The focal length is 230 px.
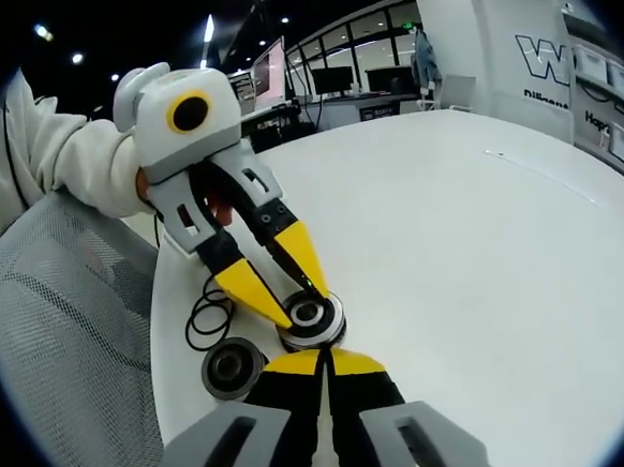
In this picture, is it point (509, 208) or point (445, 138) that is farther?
point (445, 138)

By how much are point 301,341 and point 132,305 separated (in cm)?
24.0

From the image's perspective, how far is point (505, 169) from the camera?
0.26m

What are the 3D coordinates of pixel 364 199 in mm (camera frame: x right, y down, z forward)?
(61, -40, 260)

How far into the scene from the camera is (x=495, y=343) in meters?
0.09

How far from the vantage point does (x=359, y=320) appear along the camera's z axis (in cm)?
13.6

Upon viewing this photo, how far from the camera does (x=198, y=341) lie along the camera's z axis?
0.480 feet

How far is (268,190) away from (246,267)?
0.06 m

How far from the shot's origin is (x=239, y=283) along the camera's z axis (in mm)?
118

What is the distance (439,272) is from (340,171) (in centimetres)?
24.1

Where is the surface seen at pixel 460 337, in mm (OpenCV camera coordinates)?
(89, 62, 105)

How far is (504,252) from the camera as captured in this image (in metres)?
0.14

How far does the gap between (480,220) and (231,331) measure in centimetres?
24.9

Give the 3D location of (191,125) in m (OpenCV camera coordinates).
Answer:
(-0.075, -0.068, 0.116)

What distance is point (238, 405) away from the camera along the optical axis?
53 mm

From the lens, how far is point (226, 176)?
147 mm

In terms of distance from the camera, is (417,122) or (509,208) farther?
(417,122)

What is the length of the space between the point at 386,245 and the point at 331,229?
60 millimetres

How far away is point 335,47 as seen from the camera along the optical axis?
3.29 meters

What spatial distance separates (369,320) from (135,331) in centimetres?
25.8

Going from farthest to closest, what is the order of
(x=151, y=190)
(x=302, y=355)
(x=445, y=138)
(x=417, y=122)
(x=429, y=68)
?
(x=429, y=68), (x=417, y=122), (x=445, y=138), (x=151, y=190), (x=302, y=355)

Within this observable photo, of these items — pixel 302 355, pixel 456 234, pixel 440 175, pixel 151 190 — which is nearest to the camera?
pixel 302 355
